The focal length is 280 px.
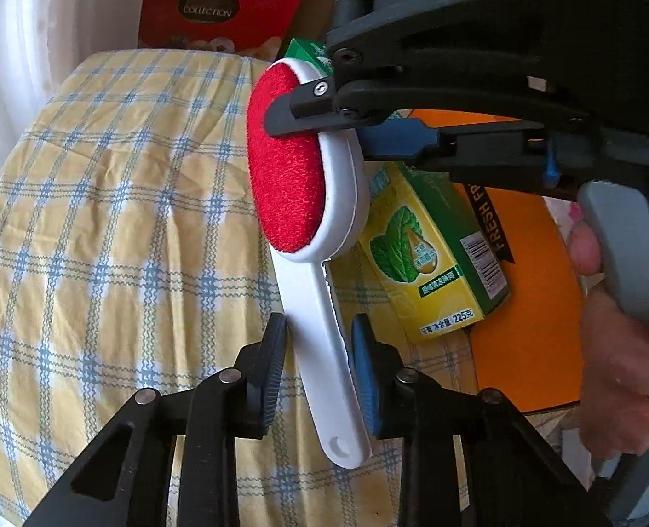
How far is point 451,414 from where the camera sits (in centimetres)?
6.4

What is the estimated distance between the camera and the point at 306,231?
10.0 cm

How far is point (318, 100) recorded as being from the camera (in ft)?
0.256

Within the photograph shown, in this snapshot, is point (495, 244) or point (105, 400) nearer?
point (105, 400)

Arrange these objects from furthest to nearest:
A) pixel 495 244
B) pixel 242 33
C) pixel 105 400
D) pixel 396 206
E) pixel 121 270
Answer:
pixel 242 33
pixel 495 244
pixel 396 206
pixel 121 270
pixel 105 400

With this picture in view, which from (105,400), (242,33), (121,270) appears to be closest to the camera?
(105,400)

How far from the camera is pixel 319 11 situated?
428mm

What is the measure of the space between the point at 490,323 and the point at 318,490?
142mm

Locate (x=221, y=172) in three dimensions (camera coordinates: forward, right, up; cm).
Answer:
(15.5, -6.1, 5.4)

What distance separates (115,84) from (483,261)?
0.945ft

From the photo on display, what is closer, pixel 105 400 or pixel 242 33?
pixel 105 400

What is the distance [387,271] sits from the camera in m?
0.159

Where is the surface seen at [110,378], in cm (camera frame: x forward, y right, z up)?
(8.8, -9.0, -5.0)

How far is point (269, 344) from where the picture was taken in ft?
0.315

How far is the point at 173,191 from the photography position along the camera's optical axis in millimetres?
136

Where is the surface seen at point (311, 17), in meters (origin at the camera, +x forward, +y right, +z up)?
(0.439, -0.024, 0.523)

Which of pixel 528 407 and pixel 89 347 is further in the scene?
pixel 528 407

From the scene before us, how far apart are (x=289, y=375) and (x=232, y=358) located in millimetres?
27

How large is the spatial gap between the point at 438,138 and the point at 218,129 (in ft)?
0.469

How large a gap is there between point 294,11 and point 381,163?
45.8cm

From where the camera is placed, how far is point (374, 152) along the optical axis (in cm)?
11.0

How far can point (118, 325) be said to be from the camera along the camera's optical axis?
0.324ft

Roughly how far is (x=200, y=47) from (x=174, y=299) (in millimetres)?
524
